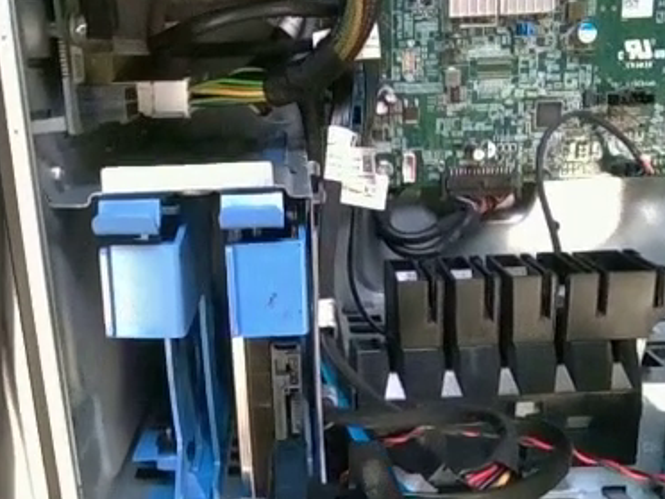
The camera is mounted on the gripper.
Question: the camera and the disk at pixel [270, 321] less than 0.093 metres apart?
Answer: no

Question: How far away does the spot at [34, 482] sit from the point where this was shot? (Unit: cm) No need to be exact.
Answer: 38 centimetres

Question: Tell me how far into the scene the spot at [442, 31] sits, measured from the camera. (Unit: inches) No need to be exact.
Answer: 12 inches

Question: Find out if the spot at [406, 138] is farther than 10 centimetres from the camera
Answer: yes

